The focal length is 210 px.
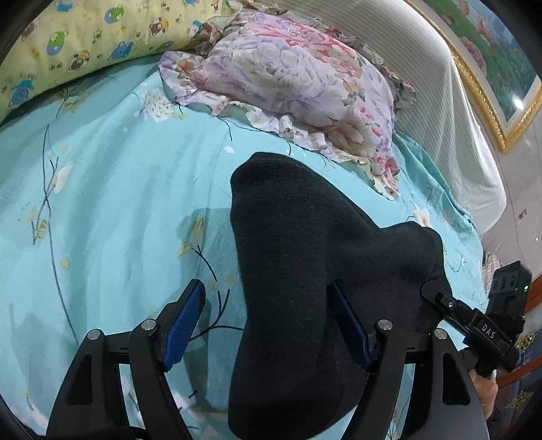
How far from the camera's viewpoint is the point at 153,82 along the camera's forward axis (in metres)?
0.17

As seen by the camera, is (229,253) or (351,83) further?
(351,83)

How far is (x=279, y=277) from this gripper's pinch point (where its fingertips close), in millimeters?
45

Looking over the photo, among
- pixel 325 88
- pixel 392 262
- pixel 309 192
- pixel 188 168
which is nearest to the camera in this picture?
pixel 309 192

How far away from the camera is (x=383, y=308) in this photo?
0.418 ft

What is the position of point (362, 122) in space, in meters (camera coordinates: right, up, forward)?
(0.158, 0.175, 0.286)

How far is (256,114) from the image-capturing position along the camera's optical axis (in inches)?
9.94

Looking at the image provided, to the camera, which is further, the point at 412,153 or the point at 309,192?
the point at 412,153

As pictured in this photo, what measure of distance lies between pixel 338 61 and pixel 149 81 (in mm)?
293

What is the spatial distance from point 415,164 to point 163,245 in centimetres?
55.5

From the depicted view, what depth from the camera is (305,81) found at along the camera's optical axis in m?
0.24

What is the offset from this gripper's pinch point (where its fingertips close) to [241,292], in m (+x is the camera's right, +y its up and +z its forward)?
(-0.018, -0.012, 0.014)

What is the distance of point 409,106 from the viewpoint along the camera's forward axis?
340 mm

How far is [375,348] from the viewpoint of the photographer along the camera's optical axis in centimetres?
6.2

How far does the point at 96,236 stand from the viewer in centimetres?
10.9

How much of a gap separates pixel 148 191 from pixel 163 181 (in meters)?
0.02

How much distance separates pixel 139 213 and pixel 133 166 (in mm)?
46

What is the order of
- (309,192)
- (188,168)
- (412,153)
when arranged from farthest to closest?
1. (412,153)
2. (188,168)
3. (309,192)

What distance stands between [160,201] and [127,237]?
0.04 meters

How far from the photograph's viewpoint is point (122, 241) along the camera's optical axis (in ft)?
0.39

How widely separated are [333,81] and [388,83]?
0.16 m

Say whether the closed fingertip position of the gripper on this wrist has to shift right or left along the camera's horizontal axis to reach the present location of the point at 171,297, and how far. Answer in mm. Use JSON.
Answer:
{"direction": "left", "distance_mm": 61}

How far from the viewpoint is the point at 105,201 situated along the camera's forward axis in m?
0.12

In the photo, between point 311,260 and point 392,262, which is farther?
point 392,262

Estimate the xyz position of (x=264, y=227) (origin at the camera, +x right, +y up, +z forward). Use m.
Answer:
(-0.001, 0.000, 0.095)

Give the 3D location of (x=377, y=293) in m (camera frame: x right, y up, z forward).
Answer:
(0.079, -0.047, 0.129)

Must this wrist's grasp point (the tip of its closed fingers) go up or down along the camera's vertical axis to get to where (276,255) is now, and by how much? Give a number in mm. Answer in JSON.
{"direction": "up", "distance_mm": 23}
